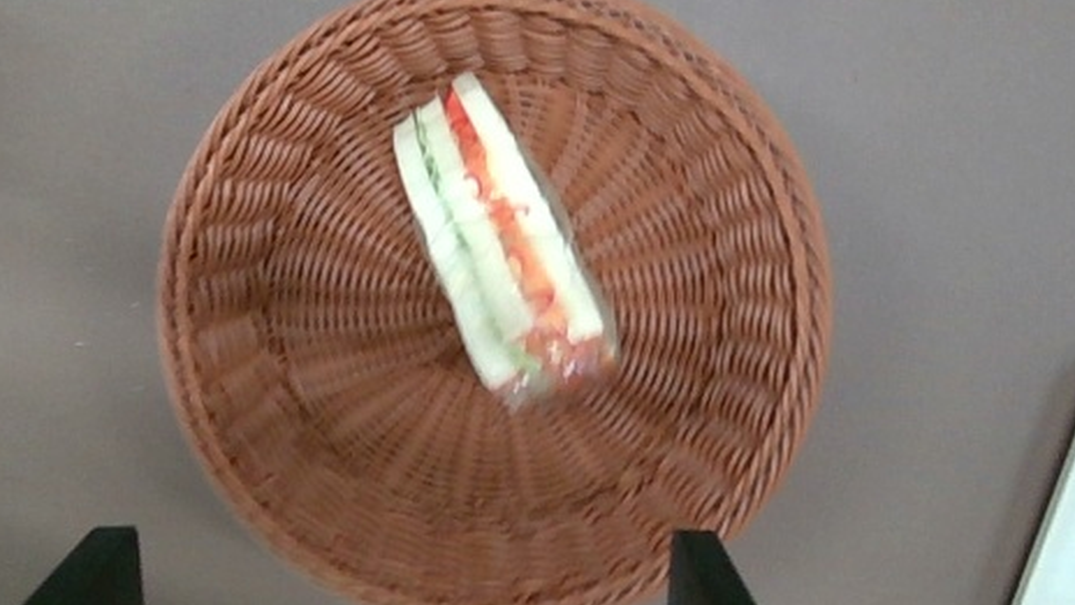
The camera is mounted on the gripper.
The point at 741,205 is 3 cm above the table.
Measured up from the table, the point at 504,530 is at 2 cm.
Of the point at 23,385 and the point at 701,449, the point at 23,385 is lower.
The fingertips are 28 cm off the table.
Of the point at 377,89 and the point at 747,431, the point at 377,89 is lower.
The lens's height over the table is 44 cm.
